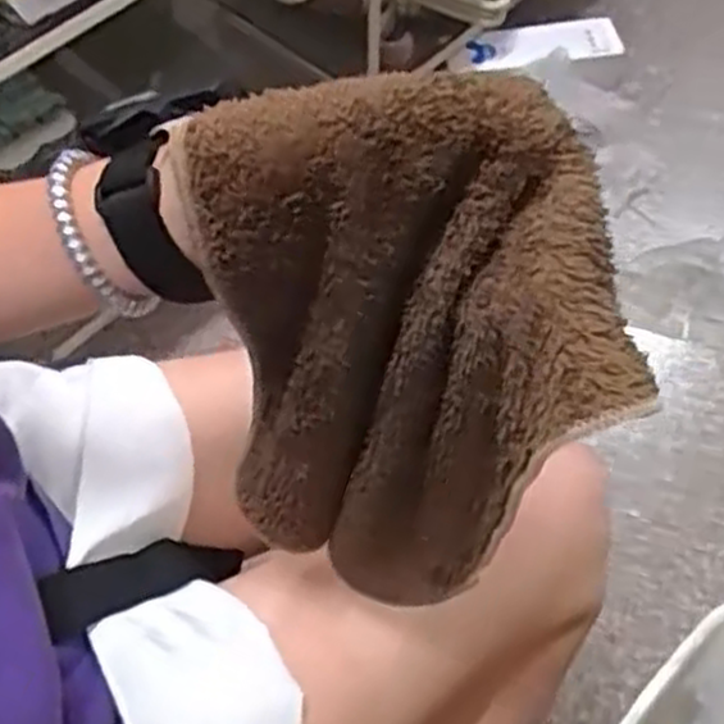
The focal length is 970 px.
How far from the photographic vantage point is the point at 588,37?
1281 mm

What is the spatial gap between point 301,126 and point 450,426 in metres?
0.133

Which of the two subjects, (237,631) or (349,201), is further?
(237,631)

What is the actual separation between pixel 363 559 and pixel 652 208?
2.885 ft

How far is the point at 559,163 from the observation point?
0.327 m

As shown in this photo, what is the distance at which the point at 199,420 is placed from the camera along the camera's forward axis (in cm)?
61.1

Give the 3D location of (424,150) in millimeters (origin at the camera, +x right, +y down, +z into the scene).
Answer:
(21, -71, 320)

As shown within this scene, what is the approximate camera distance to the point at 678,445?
1056 mm

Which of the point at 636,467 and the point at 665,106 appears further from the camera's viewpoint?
the point at 665,106

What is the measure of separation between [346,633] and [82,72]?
1.450 m

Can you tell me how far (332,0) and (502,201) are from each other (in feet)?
3.273

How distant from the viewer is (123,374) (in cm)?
58.7

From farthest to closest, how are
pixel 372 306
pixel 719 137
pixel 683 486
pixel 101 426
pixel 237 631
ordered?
pixel 719 137 > pixel 683 486 > pixel 101 426 > pixel 237 631 > pixel 372 306

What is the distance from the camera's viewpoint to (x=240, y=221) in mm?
341

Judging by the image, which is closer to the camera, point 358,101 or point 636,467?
point 358,101

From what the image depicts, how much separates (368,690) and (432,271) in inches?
10.63

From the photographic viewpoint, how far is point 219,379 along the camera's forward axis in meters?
0.611

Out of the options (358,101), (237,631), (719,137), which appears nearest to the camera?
(358,101)

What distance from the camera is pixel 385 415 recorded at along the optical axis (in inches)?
15.58

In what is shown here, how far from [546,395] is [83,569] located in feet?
0.931

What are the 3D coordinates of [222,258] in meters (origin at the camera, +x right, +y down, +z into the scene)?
(-0.051, -0.038, 0.355)

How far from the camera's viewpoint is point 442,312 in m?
0.348

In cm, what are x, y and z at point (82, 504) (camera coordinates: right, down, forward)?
(-14.5, 7.3, 51.5)
